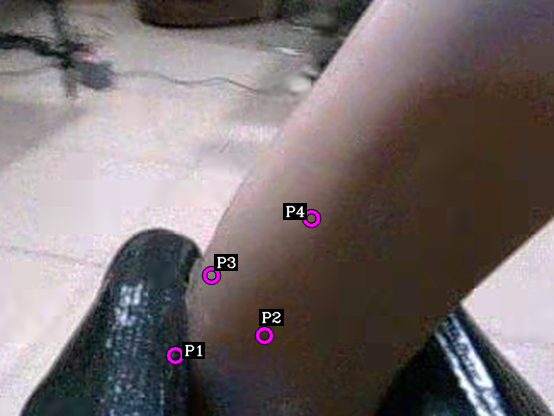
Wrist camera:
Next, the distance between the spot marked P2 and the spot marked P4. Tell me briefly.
I get 1.2 centimeters.
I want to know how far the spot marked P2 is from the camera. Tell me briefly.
It's 6.2 centimeters away.
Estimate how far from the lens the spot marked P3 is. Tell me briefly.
That's 6.7 centimeters.
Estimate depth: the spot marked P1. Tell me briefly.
Looks like 6.4 centimeters.
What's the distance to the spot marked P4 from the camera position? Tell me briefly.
Somewhere near 6.0 centimeters.
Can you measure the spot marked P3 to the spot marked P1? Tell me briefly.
roughly 0.8 centimeters
